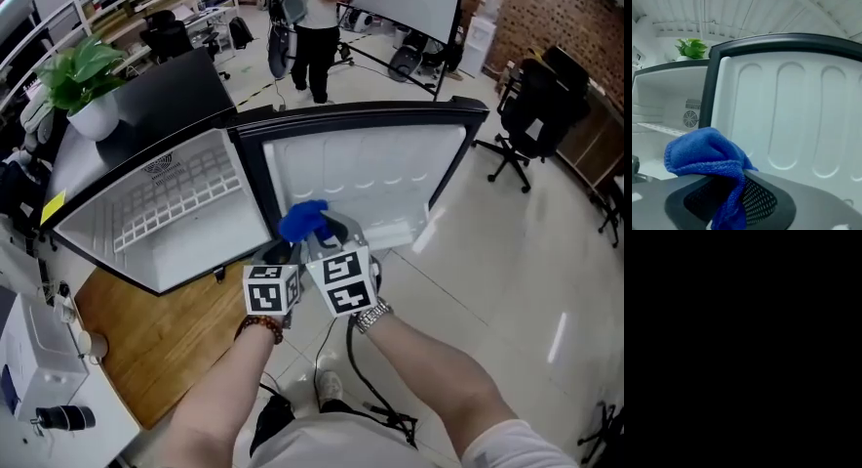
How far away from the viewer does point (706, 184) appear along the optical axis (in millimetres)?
68

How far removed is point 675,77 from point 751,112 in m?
0.298

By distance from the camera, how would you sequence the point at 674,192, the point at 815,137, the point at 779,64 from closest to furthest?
1. the point at 674,192
2. the point at 815,137
3. the point at 779,64

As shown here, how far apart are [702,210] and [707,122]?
120 millimetres

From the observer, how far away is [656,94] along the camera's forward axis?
35.2 cm

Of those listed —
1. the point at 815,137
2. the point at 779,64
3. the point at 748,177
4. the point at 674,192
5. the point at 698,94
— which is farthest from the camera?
the point at 698,94

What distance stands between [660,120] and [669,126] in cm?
5.9

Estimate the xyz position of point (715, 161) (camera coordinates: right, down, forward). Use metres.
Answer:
(-0.031, 0.047, 0.088)

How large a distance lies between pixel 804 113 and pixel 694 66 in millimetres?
265

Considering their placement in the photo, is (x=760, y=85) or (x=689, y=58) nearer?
(x=760, y=85)

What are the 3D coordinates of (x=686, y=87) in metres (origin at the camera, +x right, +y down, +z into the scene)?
(-0.262, -0.124, 0.369)

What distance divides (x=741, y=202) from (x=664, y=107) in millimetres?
560

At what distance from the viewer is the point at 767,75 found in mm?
139

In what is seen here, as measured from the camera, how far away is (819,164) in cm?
10.6

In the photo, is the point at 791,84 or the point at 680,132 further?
the point at 680,132

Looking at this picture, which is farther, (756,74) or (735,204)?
(756,74)

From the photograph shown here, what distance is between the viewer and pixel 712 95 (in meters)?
0.152

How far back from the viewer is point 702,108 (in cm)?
15.8

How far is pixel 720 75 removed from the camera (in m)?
0.142

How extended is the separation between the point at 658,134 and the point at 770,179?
57.3cm

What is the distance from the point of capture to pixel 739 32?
1.764 m

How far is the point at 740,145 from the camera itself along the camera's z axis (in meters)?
0.143

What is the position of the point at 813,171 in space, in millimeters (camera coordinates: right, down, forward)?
(91, 72, 106)
